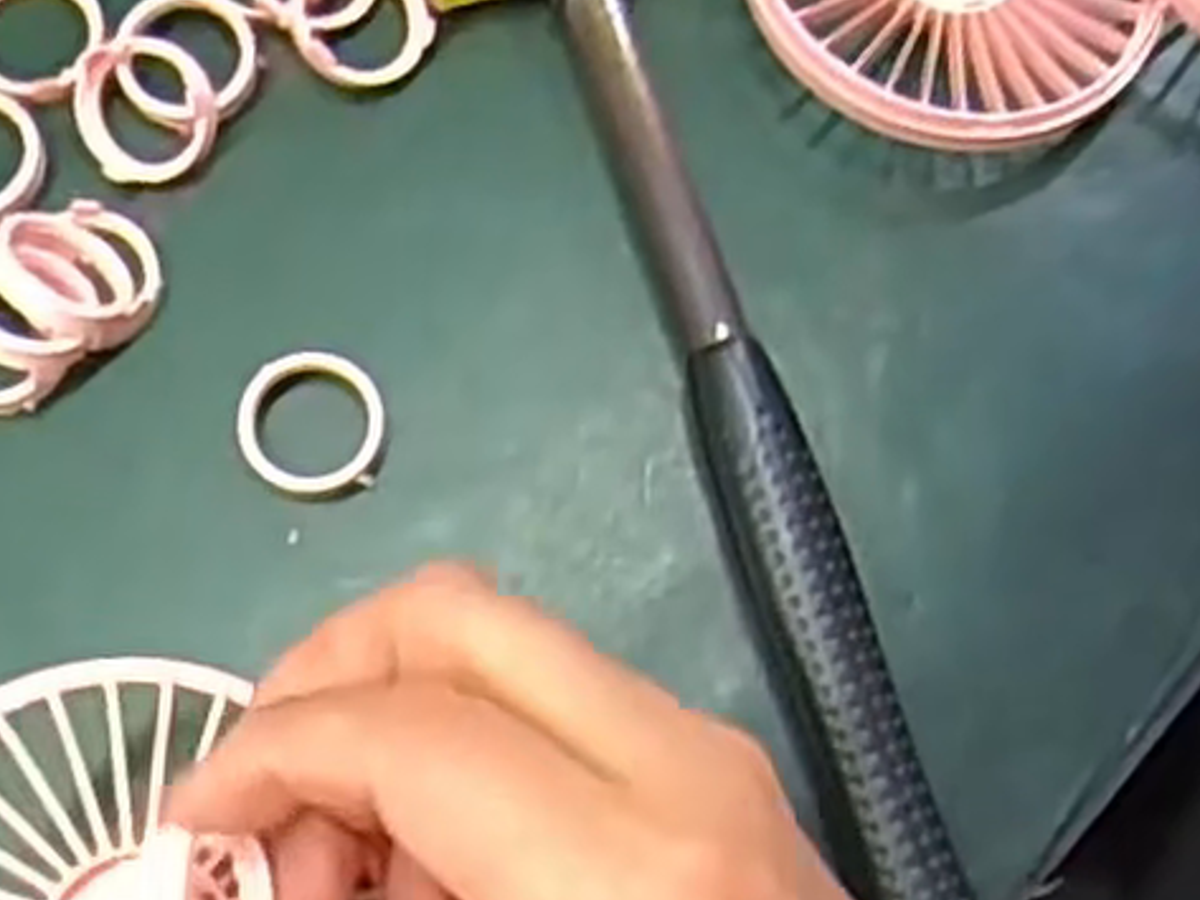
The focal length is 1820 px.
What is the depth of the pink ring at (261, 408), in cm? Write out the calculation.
Opposite edges: (233, 428), (387, 428)
Actual size ≈ 3.0 cm
Apparent size = 387 - 233 = 154 px
Depth = focal length * actual size / apparent size = 1820 * 3.0 / 154 = 35.5 cm
